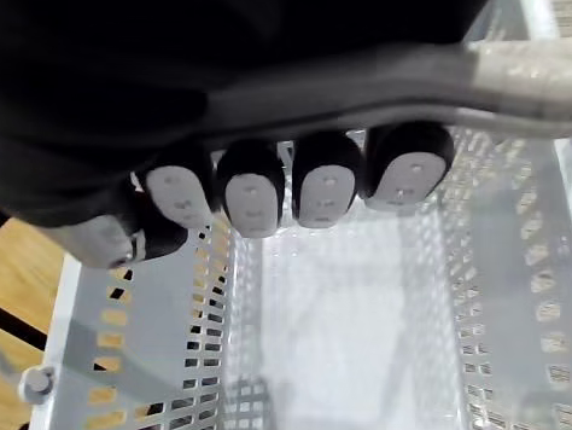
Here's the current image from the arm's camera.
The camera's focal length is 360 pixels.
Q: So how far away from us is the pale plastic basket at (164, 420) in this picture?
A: 0.24 m
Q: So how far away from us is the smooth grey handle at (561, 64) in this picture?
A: 0.07 m
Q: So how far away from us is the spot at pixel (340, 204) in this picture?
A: 0.09 m
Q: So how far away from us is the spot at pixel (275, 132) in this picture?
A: 0.08 m
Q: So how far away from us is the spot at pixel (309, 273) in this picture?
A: 0.38 m
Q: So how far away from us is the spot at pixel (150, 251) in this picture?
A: 0.10 m
